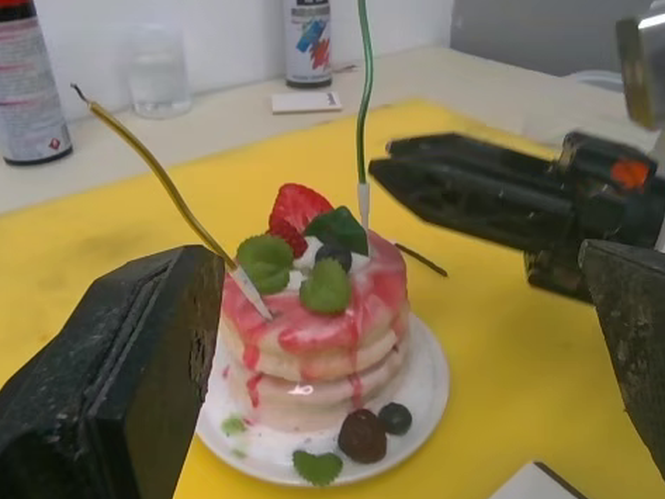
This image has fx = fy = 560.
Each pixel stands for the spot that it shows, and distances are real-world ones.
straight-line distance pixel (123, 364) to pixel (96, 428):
0.7 cm
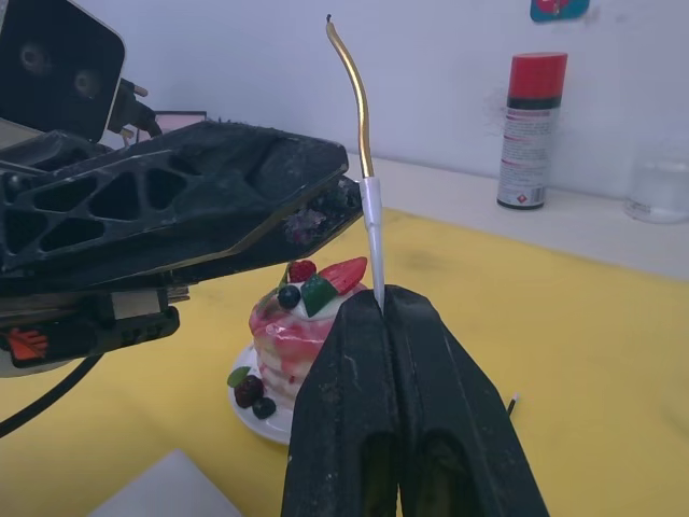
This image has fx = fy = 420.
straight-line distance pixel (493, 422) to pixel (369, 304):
3.2 cm
